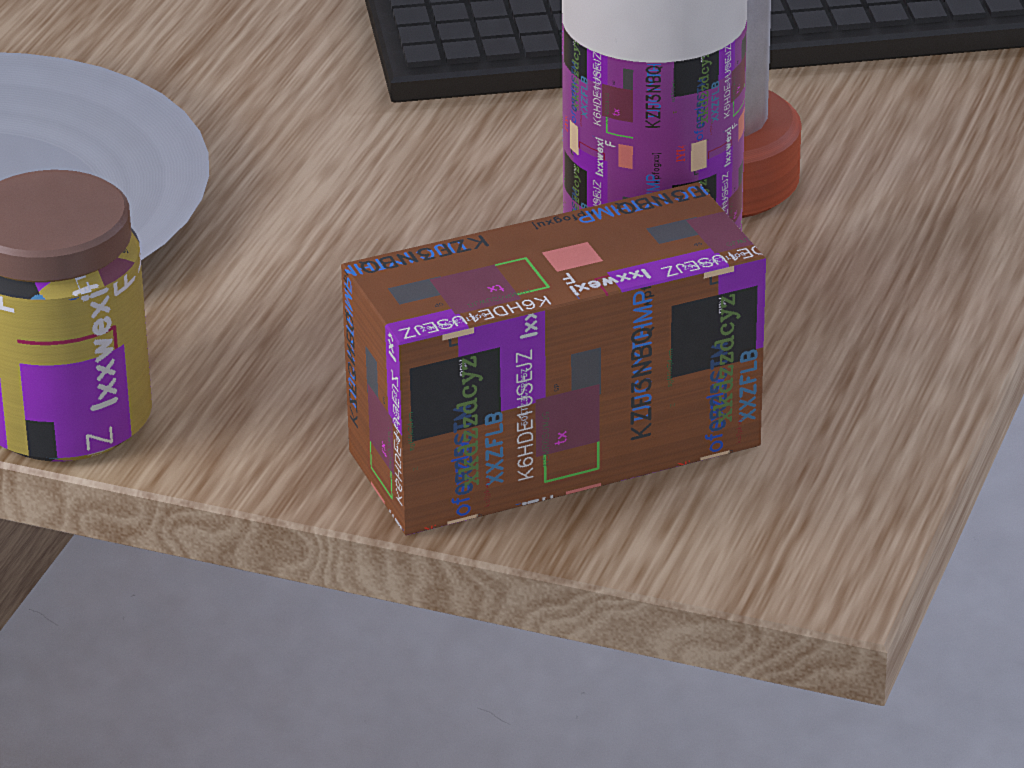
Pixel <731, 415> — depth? 1.57 m
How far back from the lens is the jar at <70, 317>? 1.54 m
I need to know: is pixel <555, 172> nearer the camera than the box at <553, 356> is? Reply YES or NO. NO
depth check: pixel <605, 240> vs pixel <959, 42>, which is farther Pixel <959, 42>
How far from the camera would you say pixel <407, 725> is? 2.48 m
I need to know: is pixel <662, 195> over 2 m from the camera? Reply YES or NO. NO
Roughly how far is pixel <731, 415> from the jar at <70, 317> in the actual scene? 0.27 m
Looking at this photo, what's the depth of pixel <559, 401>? 1.53 m
